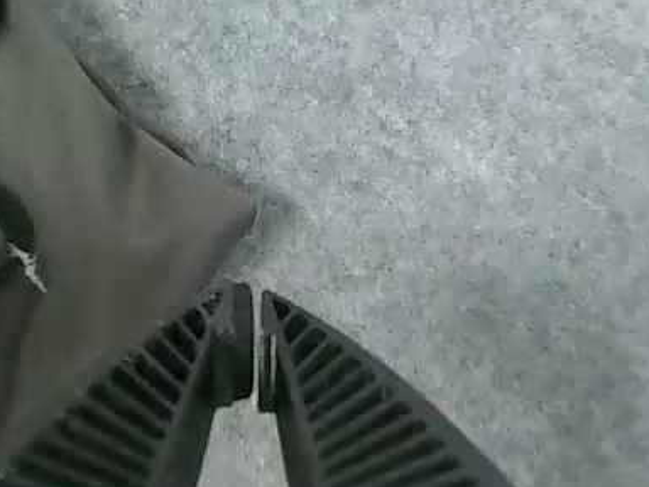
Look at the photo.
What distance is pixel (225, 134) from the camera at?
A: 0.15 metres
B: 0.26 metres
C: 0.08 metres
B
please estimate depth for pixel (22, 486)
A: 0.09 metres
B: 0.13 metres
A
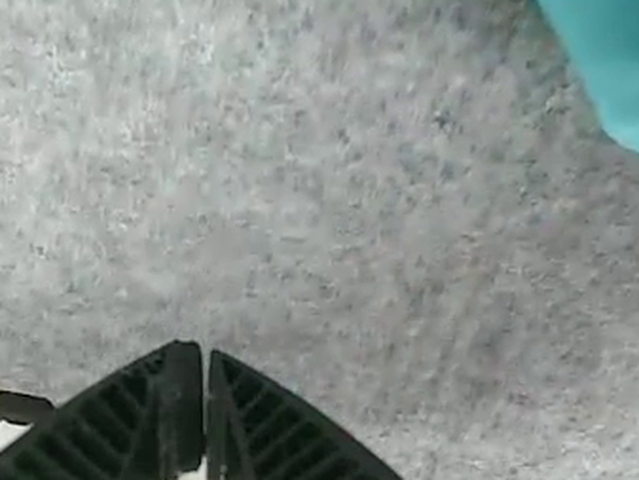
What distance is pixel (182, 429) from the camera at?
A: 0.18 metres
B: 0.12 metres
B
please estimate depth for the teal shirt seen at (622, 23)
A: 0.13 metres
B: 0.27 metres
A
